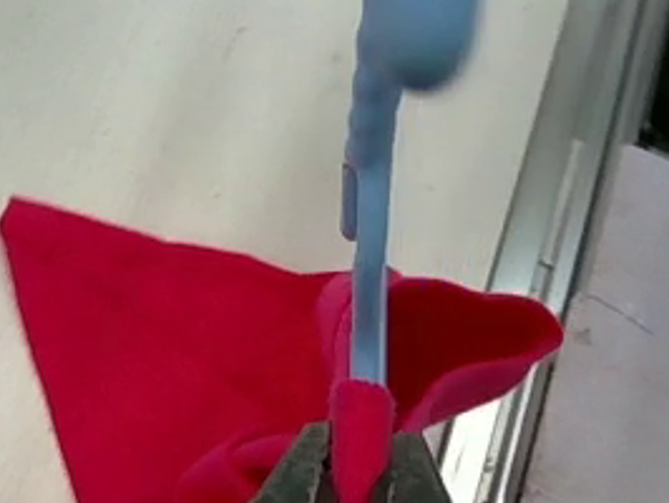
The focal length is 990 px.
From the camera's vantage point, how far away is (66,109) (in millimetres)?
474

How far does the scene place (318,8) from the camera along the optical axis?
0.517 meters

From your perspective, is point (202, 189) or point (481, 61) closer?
point (202, 189)

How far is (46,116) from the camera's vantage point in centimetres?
47.1

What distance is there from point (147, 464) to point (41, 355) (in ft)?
0.215

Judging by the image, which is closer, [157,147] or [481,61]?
[157,147]

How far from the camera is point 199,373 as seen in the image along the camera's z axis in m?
0.435

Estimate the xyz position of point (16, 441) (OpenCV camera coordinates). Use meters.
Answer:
(-0.132, 0.080, 0.415)

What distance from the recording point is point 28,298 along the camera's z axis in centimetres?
43.7

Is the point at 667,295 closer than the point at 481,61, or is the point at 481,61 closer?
the point at 667,295

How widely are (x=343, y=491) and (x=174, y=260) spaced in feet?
1.131

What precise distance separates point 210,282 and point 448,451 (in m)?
0.133

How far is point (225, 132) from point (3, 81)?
10.3 cm

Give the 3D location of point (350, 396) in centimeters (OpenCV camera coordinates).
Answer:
(0.2, 1.8, 12.3)

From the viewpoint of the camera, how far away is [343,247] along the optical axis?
0.471 metres

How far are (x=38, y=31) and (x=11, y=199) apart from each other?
0.088 meters

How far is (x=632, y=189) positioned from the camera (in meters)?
0.510

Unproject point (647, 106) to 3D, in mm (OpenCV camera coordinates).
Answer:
(169, -77, 529)

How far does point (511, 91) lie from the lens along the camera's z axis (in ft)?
1.705

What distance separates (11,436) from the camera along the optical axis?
1.364 ft

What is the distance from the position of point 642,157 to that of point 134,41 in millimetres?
264
